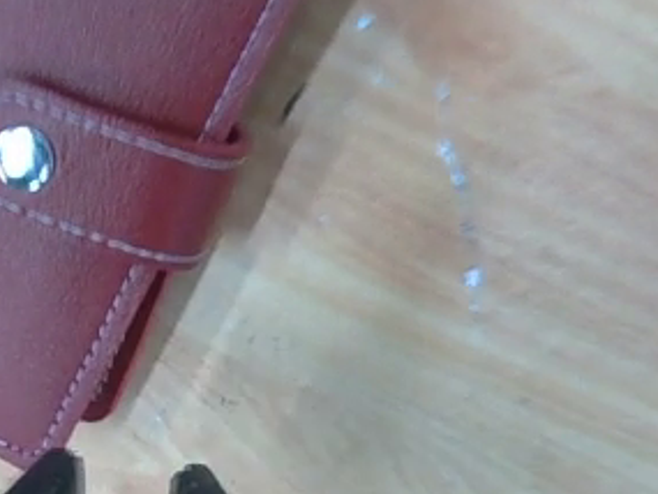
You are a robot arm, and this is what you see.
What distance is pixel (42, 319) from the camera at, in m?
0.158
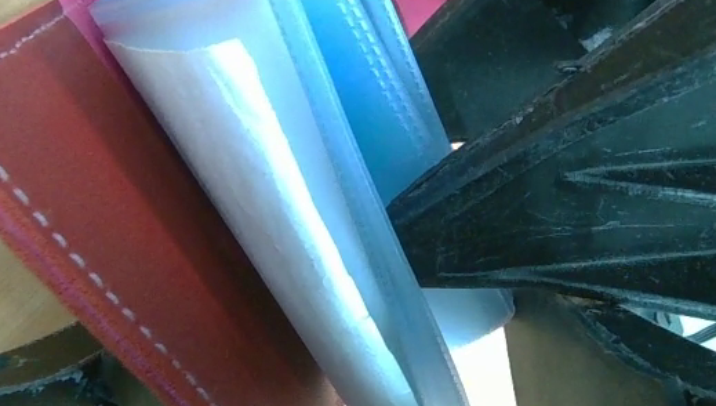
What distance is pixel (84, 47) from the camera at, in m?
0.086
